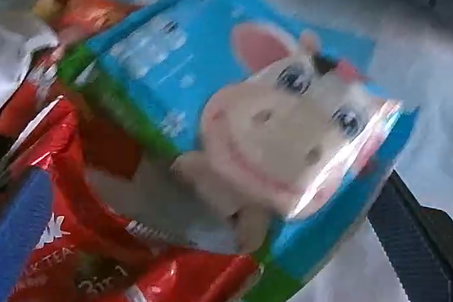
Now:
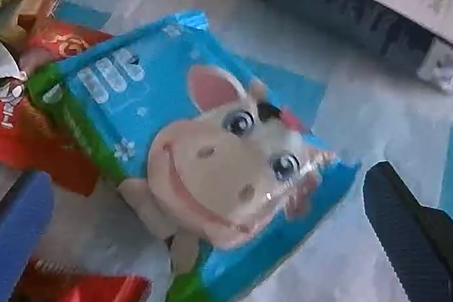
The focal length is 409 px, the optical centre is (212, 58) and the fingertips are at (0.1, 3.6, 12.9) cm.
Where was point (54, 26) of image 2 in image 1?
[89, 1]
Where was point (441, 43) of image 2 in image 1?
out of view
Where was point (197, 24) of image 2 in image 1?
out of view
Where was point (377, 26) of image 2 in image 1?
out of view
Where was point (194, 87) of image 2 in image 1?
[241, 47]
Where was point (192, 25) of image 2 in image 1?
out of view
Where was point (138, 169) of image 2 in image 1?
[190, 144]
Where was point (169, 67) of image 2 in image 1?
[211, 29]
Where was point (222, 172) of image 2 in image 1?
[283, 135]
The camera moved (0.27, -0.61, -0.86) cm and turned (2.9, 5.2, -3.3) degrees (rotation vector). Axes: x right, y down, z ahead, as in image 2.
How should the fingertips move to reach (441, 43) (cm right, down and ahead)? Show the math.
In image 1: out of view, so can't triangulate
Depth by eye: about 14.0 cm
Right of the camera: about 8.9 cm
Down from the camera: about -0.6 cm
From the fingertips = (right, down, depth) - fingertips = (8.9, -0.6, 14.0) - (0.1, 3.6, 12.9) = (8.8, -4.2, 1.1) cm
Between the fingers? no
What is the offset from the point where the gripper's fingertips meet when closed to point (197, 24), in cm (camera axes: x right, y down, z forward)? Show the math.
In image 1: out of view, so can't triangulate
Depth by eye: about 15.1 cm
Right of the camera = (x - centre x) * depth / focal length = (197 - 212) * 15.1 / 409 = -0.6 cm
Down from the camera = (y - centre y) * depth / focal length = (24 - 58) * 15.1 / 409 = -1.3 cm
From the fingertips = (right, down, depth) - fingertips = (-0.6, -1.3, 15.1) - (0.1, 3.6, 12.9) = (-0.7, -4.9, 2.2) cm
Between the fingers? no
